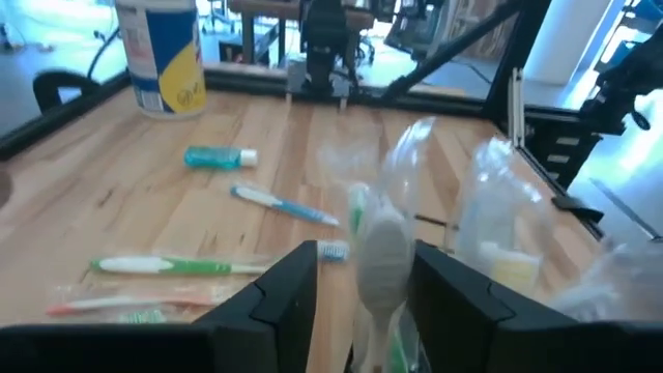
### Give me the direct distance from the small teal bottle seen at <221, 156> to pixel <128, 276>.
19.0cm

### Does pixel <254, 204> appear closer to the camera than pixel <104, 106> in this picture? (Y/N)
Y

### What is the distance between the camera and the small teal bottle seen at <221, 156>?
43.4cm

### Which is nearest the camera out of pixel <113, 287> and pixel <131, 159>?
pixel <113, 287>

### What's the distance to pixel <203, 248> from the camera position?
32.5cm

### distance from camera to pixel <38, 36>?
326.7cm

